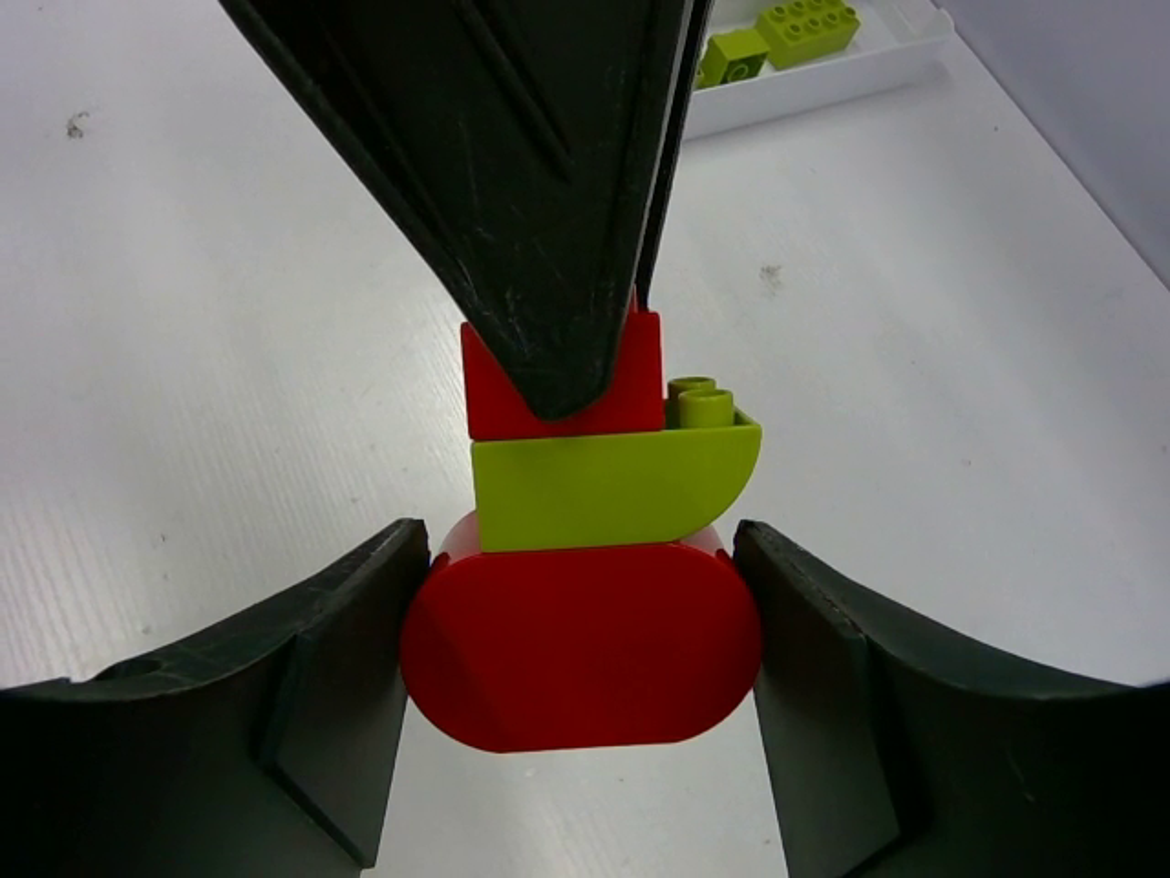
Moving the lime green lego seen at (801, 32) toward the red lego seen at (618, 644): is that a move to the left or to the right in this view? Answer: Left.
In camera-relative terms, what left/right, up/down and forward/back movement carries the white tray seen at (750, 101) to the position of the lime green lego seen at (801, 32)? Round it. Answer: 4cm to the right / 5cm up / 2cm forward.
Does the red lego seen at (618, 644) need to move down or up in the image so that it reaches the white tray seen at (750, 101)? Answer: Up.
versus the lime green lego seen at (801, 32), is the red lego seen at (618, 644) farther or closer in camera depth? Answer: Closer.
